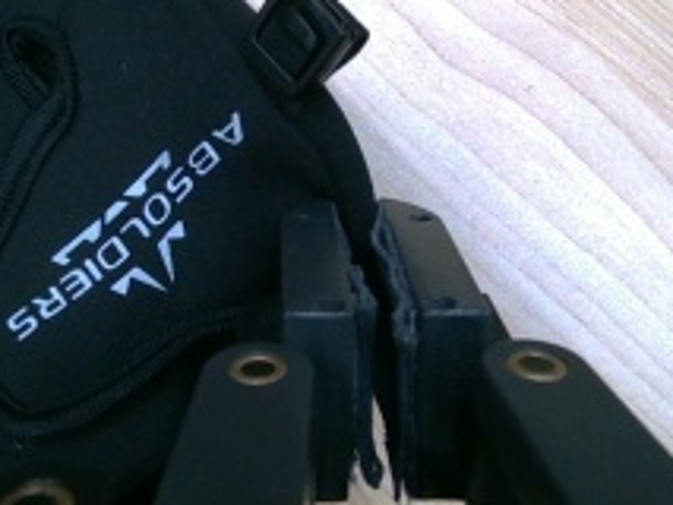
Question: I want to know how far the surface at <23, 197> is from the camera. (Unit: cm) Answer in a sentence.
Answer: Measured from the camera, the surface at <23, 197> is 12.8 cm away.

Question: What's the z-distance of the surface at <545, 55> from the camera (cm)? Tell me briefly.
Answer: The camera depth at the surface at <545, 55> is 18.5 cm.

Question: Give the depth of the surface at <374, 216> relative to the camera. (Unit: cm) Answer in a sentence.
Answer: The surface at <374, 216> has a depth from the camera of 11.0 cm.

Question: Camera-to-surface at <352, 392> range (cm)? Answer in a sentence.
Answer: Measured from the camera, the surface at <352, 392> is 7.7 cm away.

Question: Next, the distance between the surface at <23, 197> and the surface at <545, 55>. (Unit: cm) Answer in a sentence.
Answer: The distance from the surface at <23, 197> to the surface at <545, 55> is 13.6 cm.

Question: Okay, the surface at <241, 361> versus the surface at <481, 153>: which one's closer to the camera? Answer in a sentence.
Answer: Depth-wise, of the surface at <241, 361> and the surface at <481, 153>, the nearer is the surface at <241, 361>.

